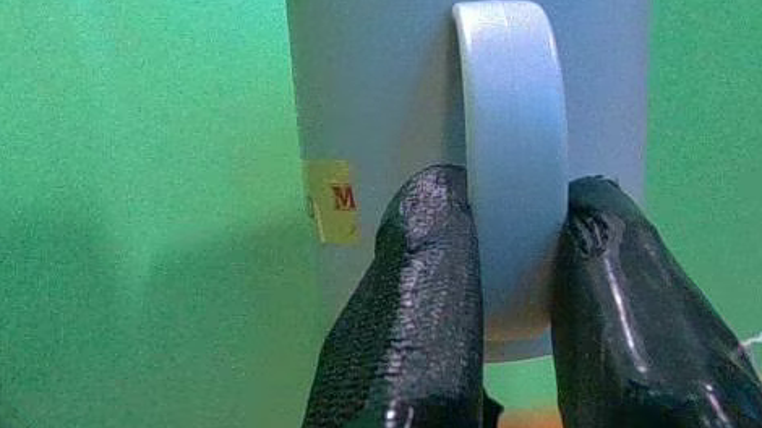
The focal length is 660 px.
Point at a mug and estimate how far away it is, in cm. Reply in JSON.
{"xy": [482, 49], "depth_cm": 8.7}
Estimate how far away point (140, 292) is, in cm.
26.0
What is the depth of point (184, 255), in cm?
26.3
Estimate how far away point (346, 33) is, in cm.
10.7
